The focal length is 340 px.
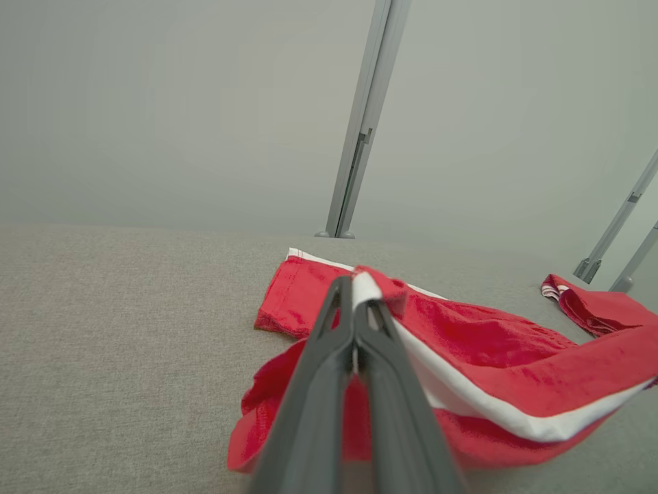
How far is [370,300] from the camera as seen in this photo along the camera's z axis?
0.090m

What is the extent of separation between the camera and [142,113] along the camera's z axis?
602 mm

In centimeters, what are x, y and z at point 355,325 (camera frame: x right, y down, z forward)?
(0.6, 1.9, 8.2)

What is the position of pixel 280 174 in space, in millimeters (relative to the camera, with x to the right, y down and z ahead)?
(-102, -152, 723)

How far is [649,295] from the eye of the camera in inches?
38.10

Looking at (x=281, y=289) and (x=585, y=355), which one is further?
(x=281, y=289)

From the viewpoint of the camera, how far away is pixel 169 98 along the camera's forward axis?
0.600m

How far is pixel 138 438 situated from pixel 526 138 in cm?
94.3

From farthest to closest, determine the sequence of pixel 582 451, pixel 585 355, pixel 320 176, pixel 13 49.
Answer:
pixel 320 176 > pixel 13 49 > pixel 582 451 > pixel 585 355

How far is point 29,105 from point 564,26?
1044 mm

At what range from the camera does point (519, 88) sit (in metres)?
0.744

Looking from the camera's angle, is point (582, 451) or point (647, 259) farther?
point (647, 259)

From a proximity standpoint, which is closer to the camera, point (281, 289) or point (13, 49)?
point (281, 289)

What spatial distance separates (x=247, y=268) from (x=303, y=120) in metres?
0.391

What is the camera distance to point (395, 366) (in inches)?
2.77

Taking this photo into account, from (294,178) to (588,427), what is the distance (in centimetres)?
65.6

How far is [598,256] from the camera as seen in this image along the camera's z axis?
1064 mm

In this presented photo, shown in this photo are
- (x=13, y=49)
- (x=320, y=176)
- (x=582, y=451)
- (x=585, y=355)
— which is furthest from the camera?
(x=320, y=176)

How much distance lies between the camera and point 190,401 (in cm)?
24.6

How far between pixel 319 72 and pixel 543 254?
89.2cm

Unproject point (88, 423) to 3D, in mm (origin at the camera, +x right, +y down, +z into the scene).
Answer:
(-151, 111, 223)

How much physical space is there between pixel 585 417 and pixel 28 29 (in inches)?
30.26

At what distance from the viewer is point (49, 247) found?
0.381m
